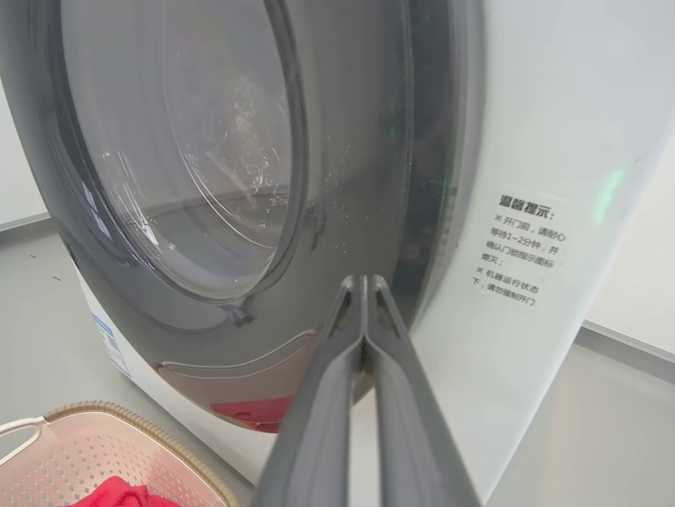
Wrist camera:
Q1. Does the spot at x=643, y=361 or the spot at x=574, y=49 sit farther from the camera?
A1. the spot at x=643, y=361

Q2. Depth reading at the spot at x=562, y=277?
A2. Its depth is about 13 cm.

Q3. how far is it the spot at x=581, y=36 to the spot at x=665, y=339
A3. Roughly 82 cm in a straight line.

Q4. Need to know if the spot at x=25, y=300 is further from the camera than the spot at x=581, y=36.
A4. yes

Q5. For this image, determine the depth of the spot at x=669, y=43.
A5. Somewhere near 9 cm.

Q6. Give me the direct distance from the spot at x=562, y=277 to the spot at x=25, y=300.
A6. They're about 105 cm apart.

